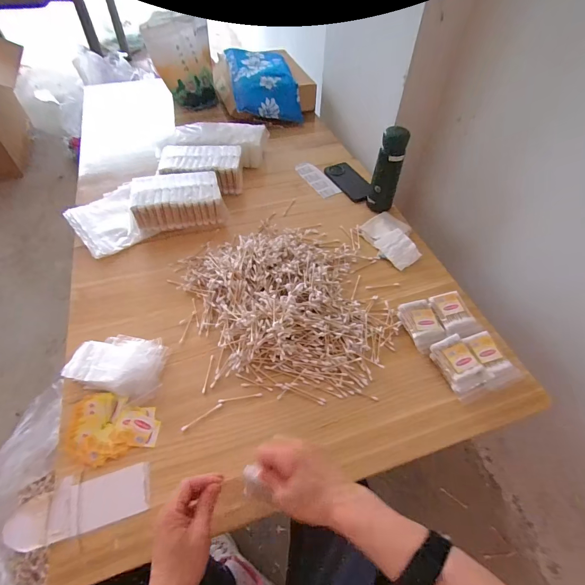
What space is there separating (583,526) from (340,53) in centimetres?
130.7

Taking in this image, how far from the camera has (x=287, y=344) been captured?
554 millimetres

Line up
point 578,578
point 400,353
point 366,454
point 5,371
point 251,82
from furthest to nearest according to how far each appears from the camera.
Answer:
1. point 5,371
2. point 251,82
3. point 578,578
4. point 400,353
5. point 366,454

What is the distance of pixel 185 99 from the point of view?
1.084 metres

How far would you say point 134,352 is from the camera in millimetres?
569

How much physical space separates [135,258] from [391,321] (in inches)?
22.55

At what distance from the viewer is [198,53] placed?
1.034 metres

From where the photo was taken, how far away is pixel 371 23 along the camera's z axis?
939 millimetres

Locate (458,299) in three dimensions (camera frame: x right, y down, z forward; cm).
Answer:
(30.0, 1.2, 60.4)

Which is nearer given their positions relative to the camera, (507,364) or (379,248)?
(507,364)

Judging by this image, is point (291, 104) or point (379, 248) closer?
point (379, 248)

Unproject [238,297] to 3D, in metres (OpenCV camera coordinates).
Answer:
(-0.099, 0.009, 0.608)

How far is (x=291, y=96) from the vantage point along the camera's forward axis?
3.413 ft

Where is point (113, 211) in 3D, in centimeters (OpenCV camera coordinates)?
(-42.5, -19.3, 79.3)

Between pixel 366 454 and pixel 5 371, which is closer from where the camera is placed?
pixel 366 454

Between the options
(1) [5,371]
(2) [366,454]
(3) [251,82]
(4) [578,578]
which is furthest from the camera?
(1) [5,371]

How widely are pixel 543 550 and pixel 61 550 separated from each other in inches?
35.54

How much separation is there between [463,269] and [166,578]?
0.797 meters

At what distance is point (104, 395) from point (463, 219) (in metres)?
0.825

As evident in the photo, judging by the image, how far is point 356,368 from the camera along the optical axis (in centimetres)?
56.2

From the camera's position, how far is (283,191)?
862mm

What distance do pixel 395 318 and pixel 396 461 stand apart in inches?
9.43

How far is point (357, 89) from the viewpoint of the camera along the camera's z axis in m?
1.047
